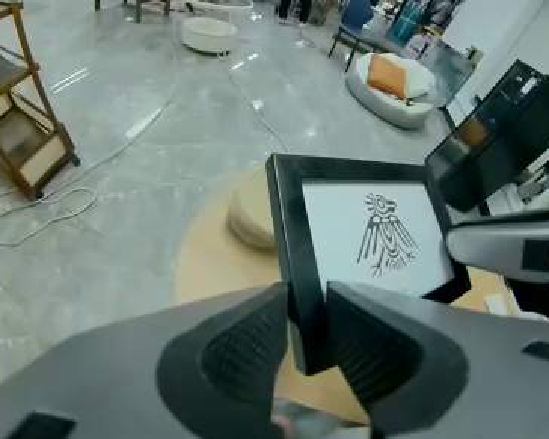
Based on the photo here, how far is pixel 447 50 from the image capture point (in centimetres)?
178.0

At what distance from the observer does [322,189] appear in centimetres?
12.6

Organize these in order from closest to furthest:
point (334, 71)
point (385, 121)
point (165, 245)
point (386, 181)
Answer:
point (386, 181)
point (165, 245)
point (385, 121)
point (334, 71)

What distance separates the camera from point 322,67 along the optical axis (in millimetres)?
1916

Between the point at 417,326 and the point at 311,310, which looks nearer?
the point at 417,326

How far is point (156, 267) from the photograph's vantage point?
2.578 feet

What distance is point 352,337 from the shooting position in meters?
0.095

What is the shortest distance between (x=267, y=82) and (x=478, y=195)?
5.875 ft

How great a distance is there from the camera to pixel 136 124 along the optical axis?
103.0 centimetres

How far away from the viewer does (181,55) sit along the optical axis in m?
1.414

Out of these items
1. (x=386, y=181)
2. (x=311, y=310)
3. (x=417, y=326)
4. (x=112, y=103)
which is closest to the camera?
(x=417, y=326)

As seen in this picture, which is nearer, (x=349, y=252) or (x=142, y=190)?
(x=349, y=252)

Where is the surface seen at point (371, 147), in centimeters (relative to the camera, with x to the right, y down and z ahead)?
(68.9, -49.9, 145.6)

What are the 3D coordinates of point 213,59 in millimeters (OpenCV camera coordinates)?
(-514, -1217, 1480)

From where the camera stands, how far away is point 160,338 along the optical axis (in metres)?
0.071

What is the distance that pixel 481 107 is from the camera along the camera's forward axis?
1006 mm

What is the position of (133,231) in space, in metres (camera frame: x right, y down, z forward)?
(-0.530, 0.061, 0.814)

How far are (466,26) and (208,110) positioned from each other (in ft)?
14.287

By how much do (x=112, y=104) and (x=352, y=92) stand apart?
188.7 cm

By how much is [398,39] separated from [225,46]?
3.874m

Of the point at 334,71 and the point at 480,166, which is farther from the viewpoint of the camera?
the point at 334,71

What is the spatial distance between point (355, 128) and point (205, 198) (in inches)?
46.80

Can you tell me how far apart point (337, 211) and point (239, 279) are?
0.307m
